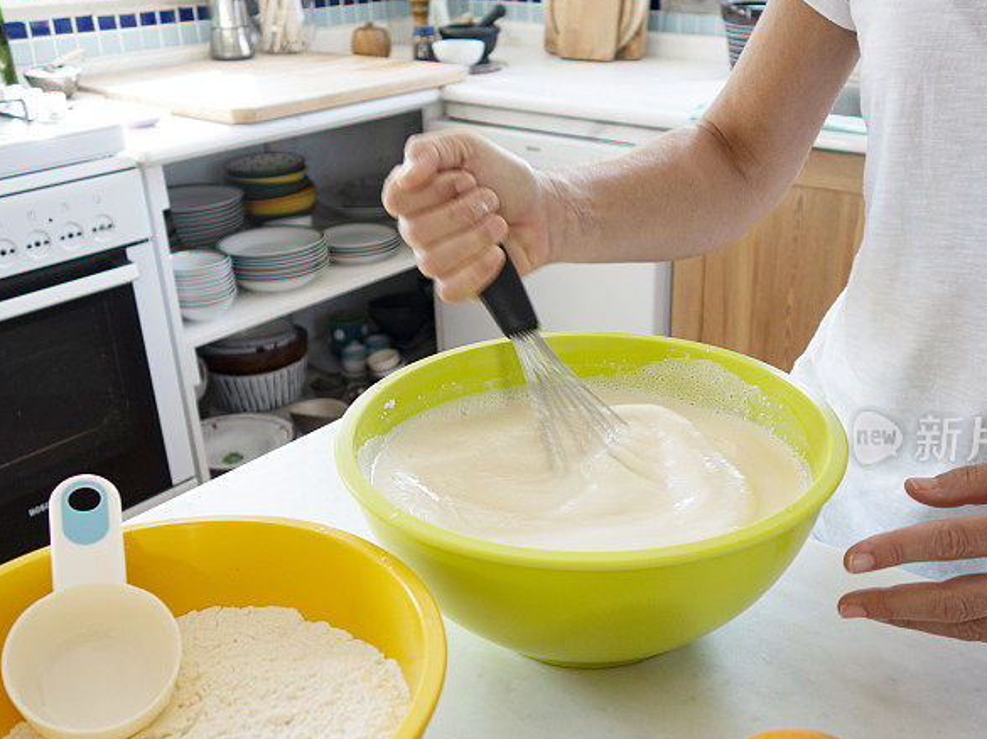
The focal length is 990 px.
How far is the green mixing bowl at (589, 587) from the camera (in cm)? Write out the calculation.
Edge pixels: (338, 472), (846, 472)
Real size ≈ 27.4 cm
Size in the image = 846 - 338 = 508 px
Distance = focal length × real size / size in the image = 990 × 27.4 / 508 = 53.4 cm
